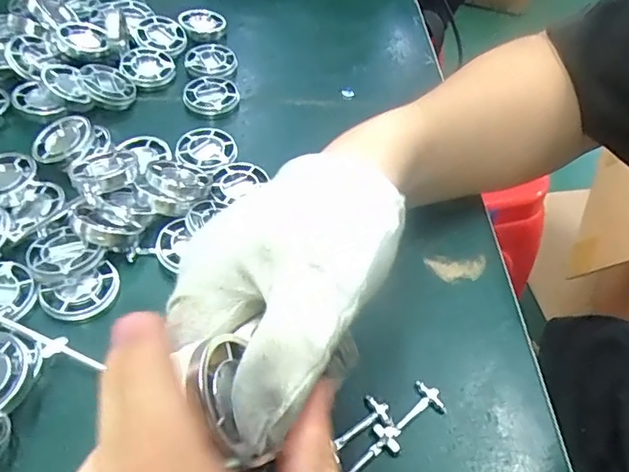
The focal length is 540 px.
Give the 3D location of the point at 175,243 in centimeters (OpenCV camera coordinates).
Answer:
(-7.9, 0.5, 30.8)

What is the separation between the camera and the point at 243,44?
0.452 m

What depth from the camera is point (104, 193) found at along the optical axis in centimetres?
30.3

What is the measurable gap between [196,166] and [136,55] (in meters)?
0.134

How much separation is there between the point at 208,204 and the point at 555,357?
297mm

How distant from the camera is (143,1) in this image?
476mm

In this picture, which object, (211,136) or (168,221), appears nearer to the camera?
(168,221)

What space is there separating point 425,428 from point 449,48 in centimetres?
54.8

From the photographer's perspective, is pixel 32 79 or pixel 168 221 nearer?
pixel 168 221

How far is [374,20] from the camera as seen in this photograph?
0.508 metres

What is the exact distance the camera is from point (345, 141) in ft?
0.825

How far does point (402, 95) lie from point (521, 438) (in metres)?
0.280

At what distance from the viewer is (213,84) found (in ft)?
1.320

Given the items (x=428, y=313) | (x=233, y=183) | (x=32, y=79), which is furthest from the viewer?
(x=32, y=79)

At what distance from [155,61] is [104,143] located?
10.6cm

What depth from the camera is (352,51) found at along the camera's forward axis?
1.543ft

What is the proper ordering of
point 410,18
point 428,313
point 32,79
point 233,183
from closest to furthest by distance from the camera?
point 428,313
point 233,183
point 32,79
point 410,18

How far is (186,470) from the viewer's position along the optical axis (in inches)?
4.53

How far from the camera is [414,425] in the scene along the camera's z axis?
25.6 cm

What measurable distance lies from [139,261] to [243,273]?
0.466ft

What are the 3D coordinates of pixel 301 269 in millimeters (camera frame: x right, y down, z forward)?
(-5, 12, 191)

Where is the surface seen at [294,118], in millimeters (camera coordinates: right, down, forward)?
(-15, -88, 407)

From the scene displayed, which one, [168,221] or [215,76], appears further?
[215,76]
